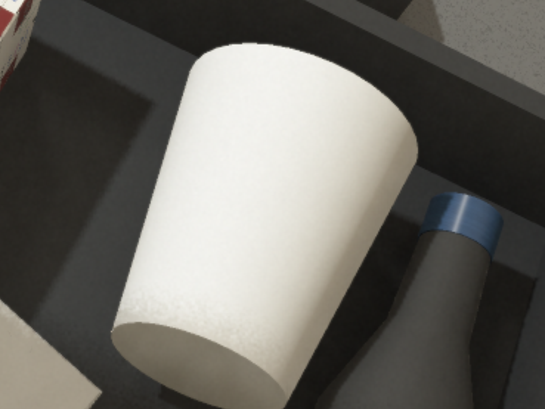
(1) Roughly how far is the spot at [502, 151] from the spot at [386, 235] in the actual scene?
Solution: My estimate is 2.3in.
(2) The spot at [294, 117] and the spot at [386, 235]: which is further from the camera?
Solution: That's the spot at [386, 235].
(3) Between the cup seen at [259, 223] and the spot at [61, 378], what's the distance?
Solution: approx 3.4in
